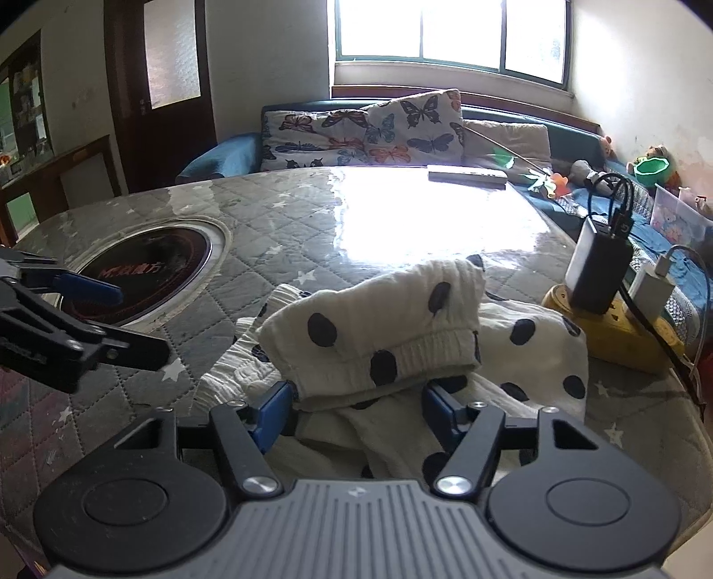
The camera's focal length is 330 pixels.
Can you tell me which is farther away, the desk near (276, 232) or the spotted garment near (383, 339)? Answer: desk
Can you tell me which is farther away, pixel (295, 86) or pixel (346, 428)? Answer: pixel (295, 86)
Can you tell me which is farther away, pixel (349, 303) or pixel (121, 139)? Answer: pixel (121, 139)
